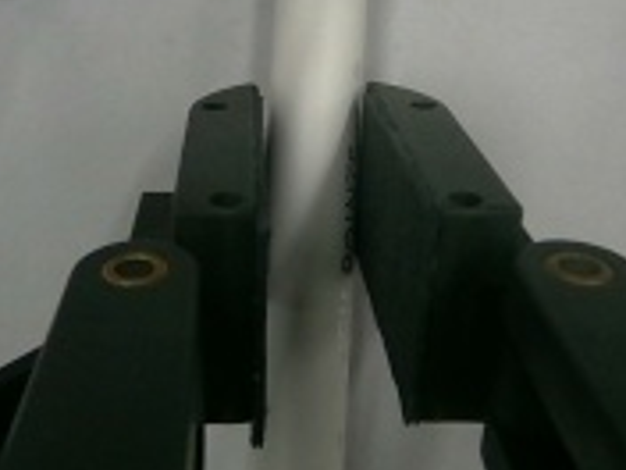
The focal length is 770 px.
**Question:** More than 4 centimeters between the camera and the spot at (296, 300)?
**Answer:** yes

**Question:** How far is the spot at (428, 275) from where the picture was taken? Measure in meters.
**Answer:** The depth is 0.073 meters.

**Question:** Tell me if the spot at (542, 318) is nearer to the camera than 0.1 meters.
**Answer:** yes

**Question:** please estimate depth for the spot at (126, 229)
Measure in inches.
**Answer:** 4.3 inches or so.

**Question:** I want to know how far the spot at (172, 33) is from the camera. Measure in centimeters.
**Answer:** Roughly 11.1 centimeters from the viewpoint.

